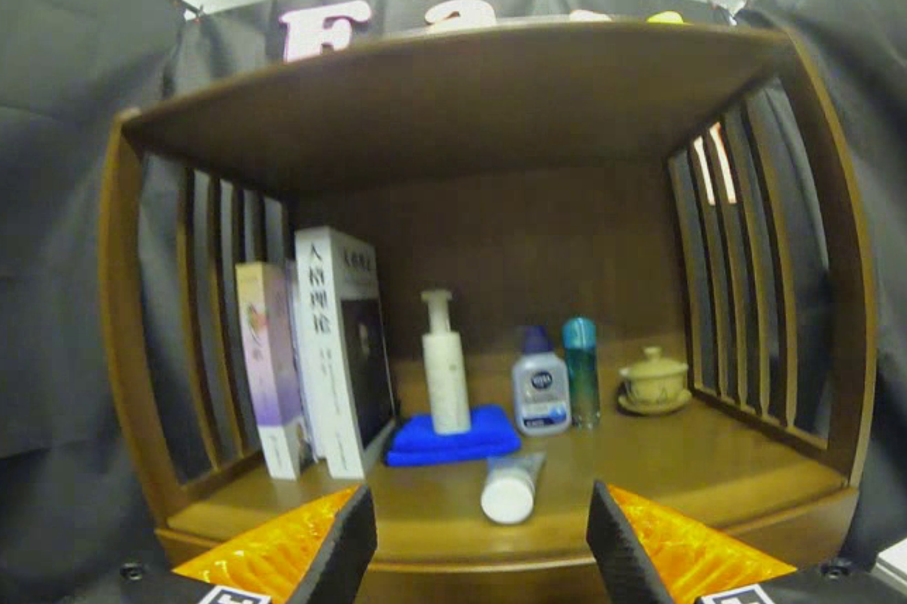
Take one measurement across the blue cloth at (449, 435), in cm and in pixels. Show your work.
Real span ≈ 12.3 cm
Opposite edges: (392, 443), (512, 428)
Span in the image = √((512 − 392)² + (443 − 428)²) = 121 px
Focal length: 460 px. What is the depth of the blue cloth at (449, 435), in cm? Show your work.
Distance = focal length × real span / span in the image = 460 × 12.3 / 121 = 46.8 cm
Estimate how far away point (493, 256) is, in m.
0.59
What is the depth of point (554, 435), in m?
0.48
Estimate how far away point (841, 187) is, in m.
0.24
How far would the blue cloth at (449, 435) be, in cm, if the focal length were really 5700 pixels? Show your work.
Distance = focal length × real span / span in the image = 5700 × 12.3 / 121 = 579.4 cm
